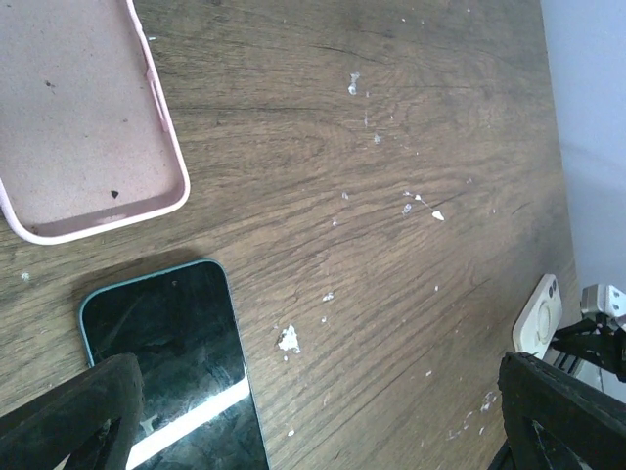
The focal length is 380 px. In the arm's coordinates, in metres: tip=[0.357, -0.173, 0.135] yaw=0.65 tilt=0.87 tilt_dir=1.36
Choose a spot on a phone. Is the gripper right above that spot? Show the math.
Phone: pixel (170, 317)
Spot straight below the gripper: (156, 329)
Offset right in the image ≈ 0.006 m
Offset up in the image ≈ 0.005 m
Image right, in the arm's axes = (cos(yaw), sin(yaw)) = (cos(0.65), sin(0.65)) = (0.796, 0.605)
Image up, in the arm's axes = (-sin(yaw), cos(yaw)) = (-0.605, 0.796)
Move = offset right × image right + offset up × image up = 0.006 × (0.796, 0.605) + 0.005 × (-0.605, 0.796) = (0.002, 0.008) m
Target = tip + move = (0.357, -0.173) + (0.002, 0.008) = (0.359, -0.165) m
Distance to move = √(0.002² + 0.008²) = 0.008 m
Lined up (within 0.02 m)? 0.008 < 0.02, so yes
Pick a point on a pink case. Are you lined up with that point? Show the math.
Pink case: pixel (92, 164)
Spot straight below the gripper: (156, 329)
Offset right in the image ≈ -0.030 m
Offset up in the image ≈ 0.076 m
Image right, in the arm's axes = (cos(yaw), sin(yaw)) = (cos(0.65), sin(0.65)) = (0.796, 0.605)
Image up, in the arm's axes = (-sin(yaw), cos(yaw)) = (-0.605, 0.796)
Move = offset right × image right + offset up × image up = -0.030 × (0.796, 0.605) + 0.076 × (-0.605, 0.796) = (-0.070, 0.042) m
Target = tip + move = (0.357, -0.173) + (-0.070, 0.042) = (0.287, -0.131) m
Distance to move = √((-0.070)² + 0.042²) = 0.082 m
Lined up (within 0.02 m)? 0.082 ≥ 0.02, so no
